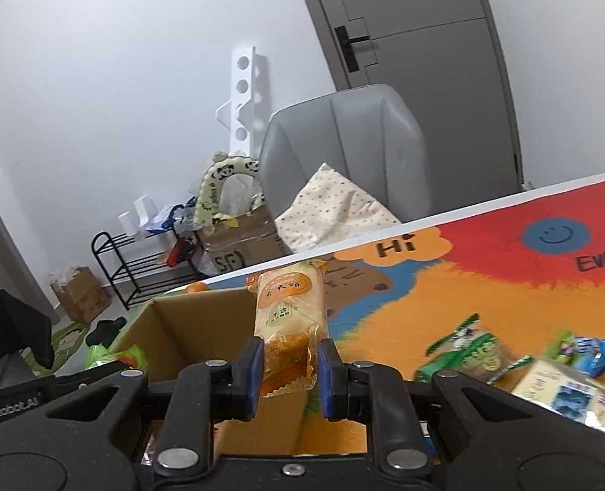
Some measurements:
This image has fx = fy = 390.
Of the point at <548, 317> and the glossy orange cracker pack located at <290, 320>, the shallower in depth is the glossy orange cracker pack located at <290, 320>.
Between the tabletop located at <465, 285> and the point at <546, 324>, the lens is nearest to the point at <546, 324>.
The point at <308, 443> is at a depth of 295 mm.
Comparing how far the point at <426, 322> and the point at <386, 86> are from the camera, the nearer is the point at <426, 322>.
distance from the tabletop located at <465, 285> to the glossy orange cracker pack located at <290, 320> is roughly 325 mm
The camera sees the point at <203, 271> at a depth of 2205 mm.
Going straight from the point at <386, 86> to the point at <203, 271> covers 1551 mm.
